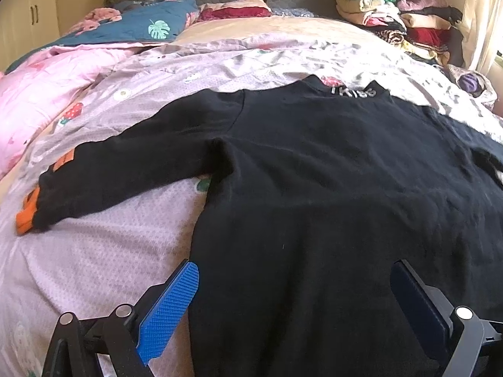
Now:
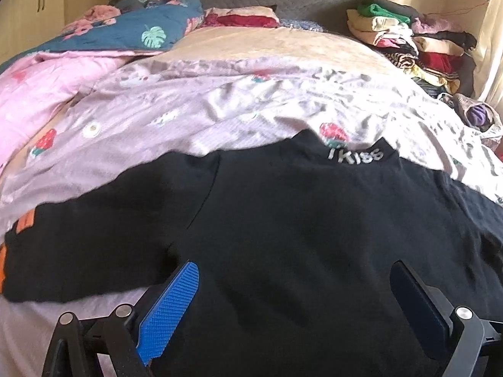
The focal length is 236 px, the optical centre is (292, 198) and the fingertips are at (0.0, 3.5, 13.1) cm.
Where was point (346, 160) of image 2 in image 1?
[345, 94]
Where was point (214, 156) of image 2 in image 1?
[239, 93]
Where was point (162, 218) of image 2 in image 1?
[203, 129]
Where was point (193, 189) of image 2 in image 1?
[227, 112]
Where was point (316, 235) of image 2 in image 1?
[328, 136]
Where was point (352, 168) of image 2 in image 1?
[351, 99]
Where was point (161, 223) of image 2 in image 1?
[203, 132]
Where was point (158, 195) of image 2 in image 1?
[199, 116]
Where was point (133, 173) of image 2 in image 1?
[174, 106]
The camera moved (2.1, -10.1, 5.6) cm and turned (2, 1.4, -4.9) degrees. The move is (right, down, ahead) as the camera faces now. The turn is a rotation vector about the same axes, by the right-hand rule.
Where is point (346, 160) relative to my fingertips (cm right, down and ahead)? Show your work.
Match in image 1: (345, 94)
Lens distortion: too large to triangulate
Estimated depth ≈ 31.2 cm
Right of the camera ≈ 7.3 cm
Down from the camera ≈ -5.2 cm
Offset = (right, down, depth) - fingertips = (7.3, -5.2, 31.2) - (0.0, 3.5, 13.1) = (7.3, -8.7, 18.1) cm
Between the fingers? no
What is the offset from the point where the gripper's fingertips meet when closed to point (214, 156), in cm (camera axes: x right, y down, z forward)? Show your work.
Match in image 1: (239, 93)
Lens distortion: too large to triangulate
Estimated depth ≈ 27.0 cm
Right of the camera ≈ -9.4 cm
Down from the camera ≈ -5.1 cm
Offset = (right, down, depth) - fingertips = (-9.4, -5.1, 27.0) - (0.0, 3.5, 13.1) = (-9.4, -8.6, 13.9) cm
Between the fingers? no
